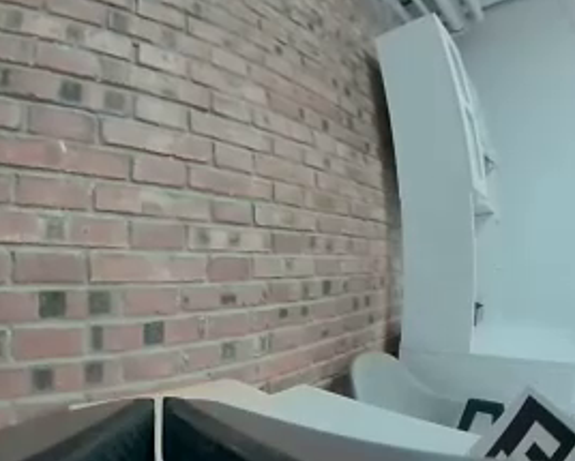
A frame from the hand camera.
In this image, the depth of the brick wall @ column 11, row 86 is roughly 0.356m.
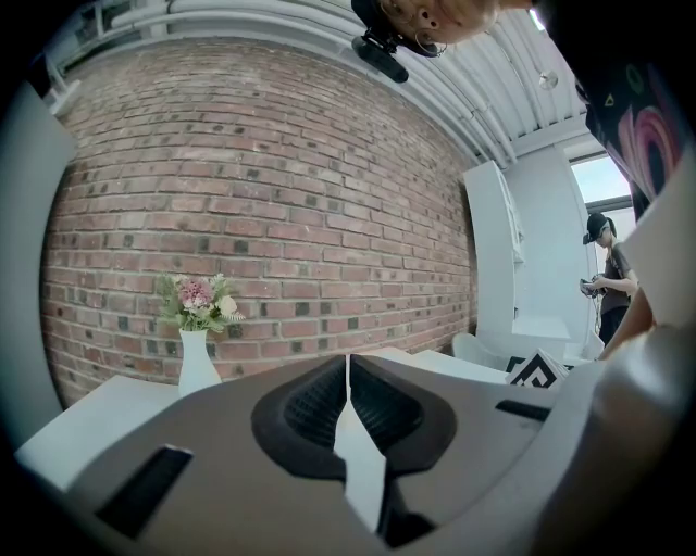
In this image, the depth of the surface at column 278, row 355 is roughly 0.455m.
